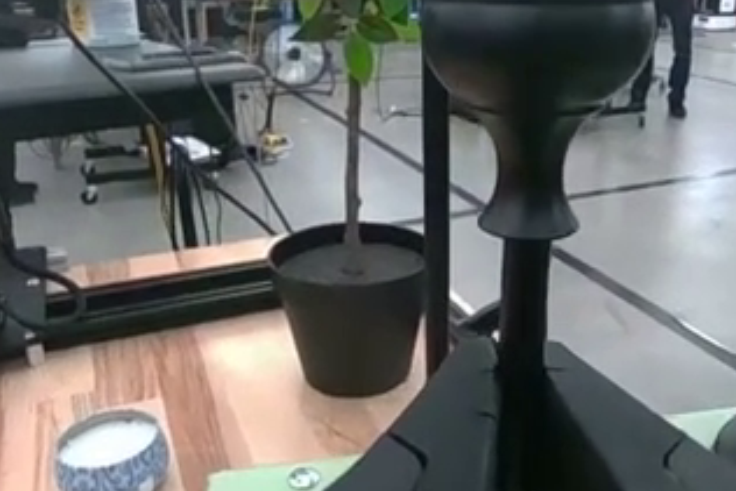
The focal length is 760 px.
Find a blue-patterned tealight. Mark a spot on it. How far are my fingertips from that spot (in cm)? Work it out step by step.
Where the fingertips would meet: pixel (514, 370), depth ≈ 10.9 cm
Blue-patterned tealight: pixel (110, 445), depth ≈ 44.4 cm
Ahead = object depth - fingertip depth = 44.4 - 10.9 = 33.5 cm
Right of the fingertips ≈ -20.6 cm
Down from the fingertips ≈ 10.2 cm
Distance = √(ahead² + right² + down²) = √(33.5² + (-20.6)² + 10.2²) = 40.6 cm
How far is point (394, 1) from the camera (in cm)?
44.6
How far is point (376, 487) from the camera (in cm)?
6.4
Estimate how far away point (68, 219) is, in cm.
324.7
